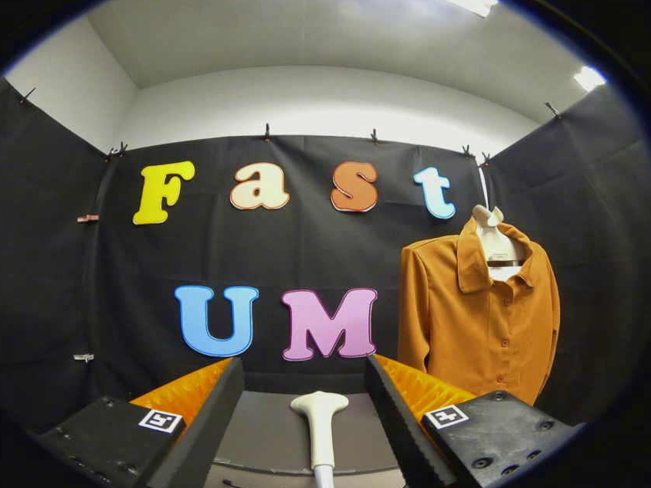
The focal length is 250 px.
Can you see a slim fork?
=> No
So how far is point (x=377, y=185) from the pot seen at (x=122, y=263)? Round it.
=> I can't spot any pot.
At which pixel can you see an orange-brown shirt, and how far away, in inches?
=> (x=477, y=313), 16 inches
